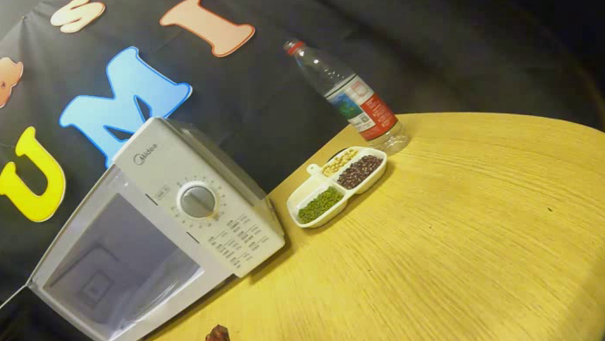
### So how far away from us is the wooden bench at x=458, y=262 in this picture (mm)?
Looks like 167mm.

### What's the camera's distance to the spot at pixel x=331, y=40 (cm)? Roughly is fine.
It's about 76cm away.

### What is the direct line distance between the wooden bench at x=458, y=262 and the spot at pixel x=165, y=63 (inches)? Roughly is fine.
Best guess: 33in.

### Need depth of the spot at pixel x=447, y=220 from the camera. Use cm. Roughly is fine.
The spot at pixel x=447, y=220 sits about 21cm away.

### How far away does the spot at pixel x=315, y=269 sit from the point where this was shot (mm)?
The depth is 271mm.

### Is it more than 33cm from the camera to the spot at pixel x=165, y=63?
Yep.

